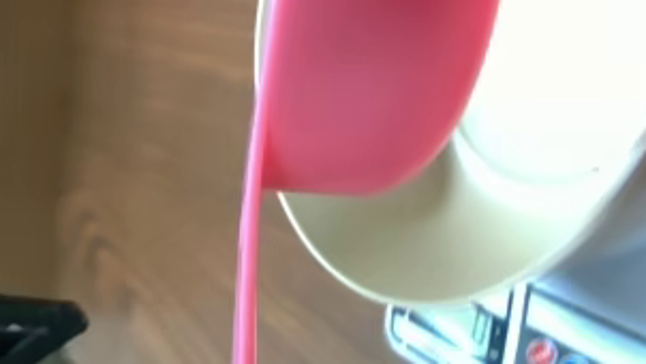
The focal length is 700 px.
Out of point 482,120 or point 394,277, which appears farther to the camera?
point 482,120

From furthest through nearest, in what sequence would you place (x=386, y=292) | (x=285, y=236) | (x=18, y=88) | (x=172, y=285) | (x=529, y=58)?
(x=18, y=88), (x=172, y=285), (x=285, y=236), (x=529, y=58), (x=386, y=292)

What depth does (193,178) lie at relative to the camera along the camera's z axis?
0.566 m

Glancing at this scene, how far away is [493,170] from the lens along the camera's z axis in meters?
0.253

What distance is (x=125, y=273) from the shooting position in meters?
0.703

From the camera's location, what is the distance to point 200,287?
55.2 cm

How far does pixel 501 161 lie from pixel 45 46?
0.794 m

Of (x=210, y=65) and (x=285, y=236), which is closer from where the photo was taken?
(x=285, y=236)

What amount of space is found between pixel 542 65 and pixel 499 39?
0.81 inches

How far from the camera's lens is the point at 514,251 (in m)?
0.226

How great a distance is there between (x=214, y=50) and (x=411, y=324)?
11.65 inches

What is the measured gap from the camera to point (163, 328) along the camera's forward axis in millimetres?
618

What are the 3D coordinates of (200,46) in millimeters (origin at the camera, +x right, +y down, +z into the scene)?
(-99, -107, 556)

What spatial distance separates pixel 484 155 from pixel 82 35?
2.311ft

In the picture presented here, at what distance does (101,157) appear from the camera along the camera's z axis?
77.5 cm

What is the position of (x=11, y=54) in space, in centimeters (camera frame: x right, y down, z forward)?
(-40.2, -16.5, 87.7)

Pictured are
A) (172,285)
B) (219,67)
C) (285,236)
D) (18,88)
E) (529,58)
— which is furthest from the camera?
(18,88)

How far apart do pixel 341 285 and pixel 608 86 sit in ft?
0.695

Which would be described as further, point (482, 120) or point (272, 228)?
point (272, 228)

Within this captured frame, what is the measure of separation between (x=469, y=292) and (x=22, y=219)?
882 millimetres

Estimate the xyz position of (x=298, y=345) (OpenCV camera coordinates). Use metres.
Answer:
(-0.016, 0.103, 0.429)

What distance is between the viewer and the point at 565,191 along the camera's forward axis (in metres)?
0.227

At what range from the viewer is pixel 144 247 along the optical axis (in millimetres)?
655
